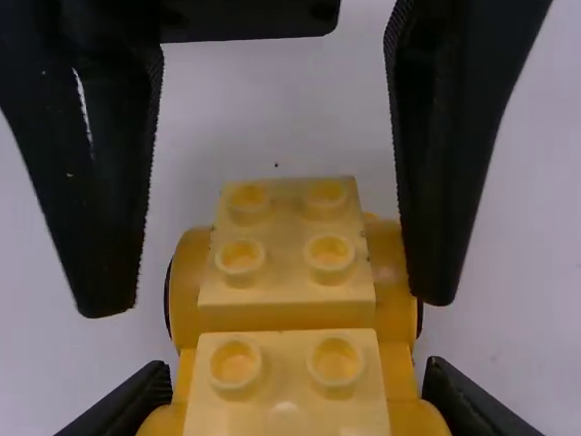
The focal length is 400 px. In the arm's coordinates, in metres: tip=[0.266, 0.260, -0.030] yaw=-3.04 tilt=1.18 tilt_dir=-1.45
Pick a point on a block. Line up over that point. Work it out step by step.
Block: at (289, 403)
Where the gripper would land: (295, 382)
Gap right in the picture ≈ 0.000 m
Gap up in the picture ≈ -0.016 m
Picture right, in the arm's axes = (cos(yaw), sin(yaw)) = (cos(-3.04), sin(-3.04)) = (-0.995, -0.101)
Picture up, in the arm's axes = (-sin(yaw), cos(yaw)) = (0.101, -0.995)
Move = gap right × picture right + gap up × picture up = 0.000 × (-0.995, -0.101) + (-0.016) × (0.101, -0.995) = (-0.002, 0.016) m
Target = tip + move = (0.266, 0.260) + (-0.002, 0.016) = (0.264, 0.276) m
Length of the move = √((-0.002)² + 0.016²) = 0.016 m
Lined up before moving (within 0.02 m)? 0.016 < 0.02, so yes
